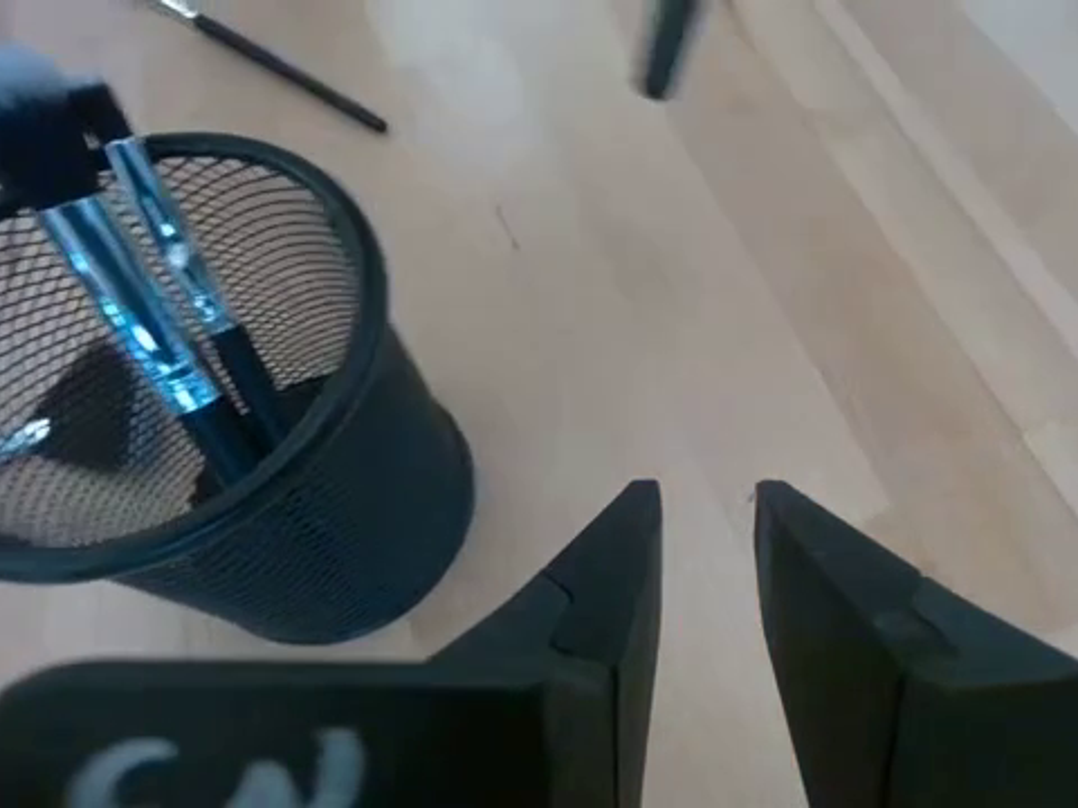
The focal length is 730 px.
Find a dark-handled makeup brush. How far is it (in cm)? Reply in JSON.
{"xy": [1, 111], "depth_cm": 12.1}
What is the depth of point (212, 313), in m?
0.149
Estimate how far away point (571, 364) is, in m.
0.236
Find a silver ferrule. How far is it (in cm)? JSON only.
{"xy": [86, 232], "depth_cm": 13.5}
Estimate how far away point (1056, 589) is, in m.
0.207
